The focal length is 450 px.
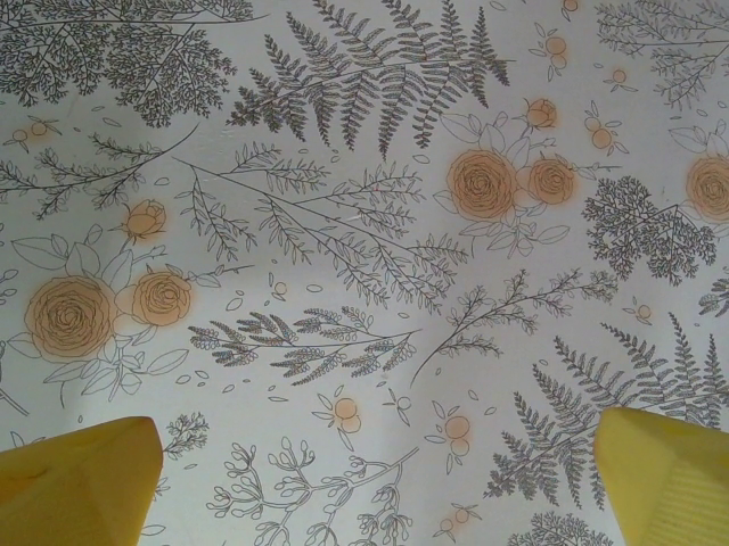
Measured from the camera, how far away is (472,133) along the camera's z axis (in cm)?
24.5

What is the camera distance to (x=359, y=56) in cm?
24.0

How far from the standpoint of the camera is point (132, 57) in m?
0.22

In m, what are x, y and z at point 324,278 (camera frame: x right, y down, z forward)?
(-0.022, 0.002, 0.224)

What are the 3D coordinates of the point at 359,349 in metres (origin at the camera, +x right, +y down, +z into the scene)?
(-0.005, 0.038, 0.223)

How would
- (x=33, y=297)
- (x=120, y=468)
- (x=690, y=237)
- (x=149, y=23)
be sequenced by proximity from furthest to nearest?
(x=690, y=237), (x=149, y=23), (x=33, y=297), (x=120, y=468)

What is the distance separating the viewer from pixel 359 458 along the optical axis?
0.22 meters

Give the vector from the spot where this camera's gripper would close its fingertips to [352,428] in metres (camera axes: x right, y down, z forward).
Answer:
(-0.010, 0.042, 0.124)

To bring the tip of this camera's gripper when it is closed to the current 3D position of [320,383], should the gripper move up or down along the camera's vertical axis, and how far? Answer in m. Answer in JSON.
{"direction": "down", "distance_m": 0.020}

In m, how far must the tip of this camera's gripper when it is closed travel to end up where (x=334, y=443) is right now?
0.13

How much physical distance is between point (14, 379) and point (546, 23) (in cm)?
33.6

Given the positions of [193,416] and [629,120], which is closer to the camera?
[193,416]

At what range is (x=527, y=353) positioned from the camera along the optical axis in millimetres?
234

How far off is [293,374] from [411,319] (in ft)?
0.21

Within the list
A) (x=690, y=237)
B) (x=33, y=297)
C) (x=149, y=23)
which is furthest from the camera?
(x=690, y=237)

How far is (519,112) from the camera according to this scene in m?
0.25

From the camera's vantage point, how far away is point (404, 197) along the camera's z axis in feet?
0.77

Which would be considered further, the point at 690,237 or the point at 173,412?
the point at 690,237

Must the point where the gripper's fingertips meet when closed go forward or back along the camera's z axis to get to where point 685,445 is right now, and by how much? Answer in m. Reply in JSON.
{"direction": "back", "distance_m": 0.021}

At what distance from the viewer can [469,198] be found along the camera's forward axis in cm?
24.0

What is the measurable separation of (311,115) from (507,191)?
0.372 ft

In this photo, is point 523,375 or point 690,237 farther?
point 690,237

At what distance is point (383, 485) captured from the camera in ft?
0.71

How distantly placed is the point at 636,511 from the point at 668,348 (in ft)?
0.67

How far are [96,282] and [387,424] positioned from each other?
0.16 metres

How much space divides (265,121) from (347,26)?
0.07 meters

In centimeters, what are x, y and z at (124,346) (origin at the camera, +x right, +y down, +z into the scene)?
(-11.5, 3.4, 20.8)
